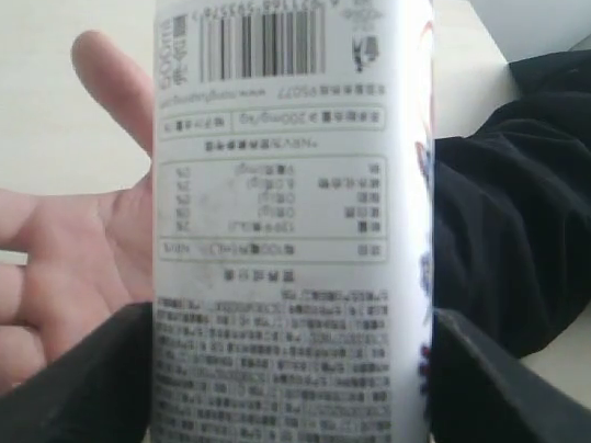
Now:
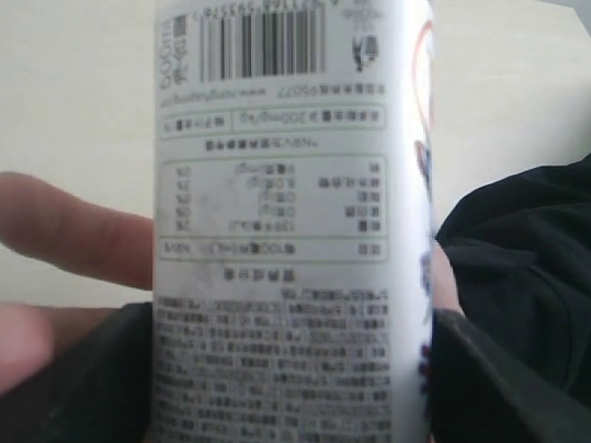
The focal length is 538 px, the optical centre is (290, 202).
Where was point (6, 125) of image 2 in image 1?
out of view
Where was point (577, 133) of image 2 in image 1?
[467, 114]
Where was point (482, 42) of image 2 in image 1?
hidden
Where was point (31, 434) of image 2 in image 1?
on the gripper
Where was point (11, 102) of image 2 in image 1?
out of view
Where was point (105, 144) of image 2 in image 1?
out of view
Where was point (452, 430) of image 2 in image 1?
on the gripper
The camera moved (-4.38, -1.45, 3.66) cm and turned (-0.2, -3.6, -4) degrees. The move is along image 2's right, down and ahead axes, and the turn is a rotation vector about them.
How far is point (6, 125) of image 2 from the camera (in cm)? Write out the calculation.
Same point in image 1: out of view, so can't triangulate
Depth ≈ 23.6 cm
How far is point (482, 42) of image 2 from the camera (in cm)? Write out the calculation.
Same point in image 1: hidden, so can't triangulate
Depth ≈ 49.2 cm
